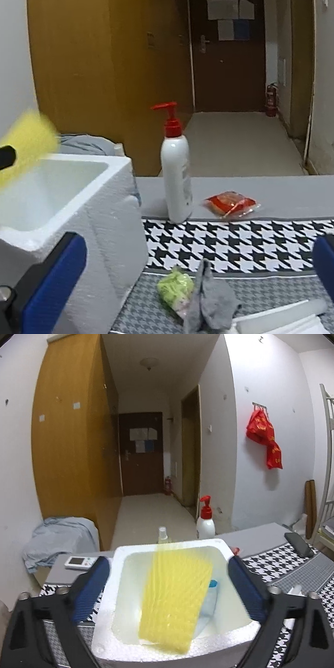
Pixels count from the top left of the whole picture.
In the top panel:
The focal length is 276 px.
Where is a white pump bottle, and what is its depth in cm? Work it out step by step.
Pixel: (176, 173)
Edge pixels: (160, 164), (189, 160)
Size in the image = √((189 − 160)² + (164 − 160)²) = 29 px
Actual size ≈ 4.6 cm
Distance = focal length × actual size / size in the image = 276 × 4.6 / 29 = 43.8 cm
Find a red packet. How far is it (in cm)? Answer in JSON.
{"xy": [230, 202], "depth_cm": 46.8}
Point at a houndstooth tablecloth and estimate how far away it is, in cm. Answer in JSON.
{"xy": [243, 241], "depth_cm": 40.7}
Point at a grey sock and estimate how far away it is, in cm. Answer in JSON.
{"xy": [207, 303], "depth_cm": 24.9}
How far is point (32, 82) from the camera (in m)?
1.46
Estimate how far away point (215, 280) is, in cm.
32.0
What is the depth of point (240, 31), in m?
3.50
